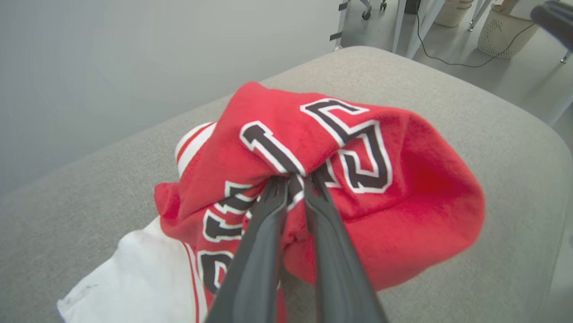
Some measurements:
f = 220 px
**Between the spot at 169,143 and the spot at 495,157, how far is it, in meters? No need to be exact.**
approx 0.49 meters

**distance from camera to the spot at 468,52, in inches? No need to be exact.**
Looks like 59 inches.

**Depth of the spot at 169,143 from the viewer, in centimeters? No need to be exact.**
Roughly 30 centimeters from the viewpoint.

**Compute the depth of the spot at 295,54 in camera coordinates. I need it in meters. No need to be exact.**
I'd estimate 0.68 meters.

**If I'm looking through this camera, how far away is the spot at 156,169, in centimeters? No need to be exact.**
Its depth is about 27 centimeters.

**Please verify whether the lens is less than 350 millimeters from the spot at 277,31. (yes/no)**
No

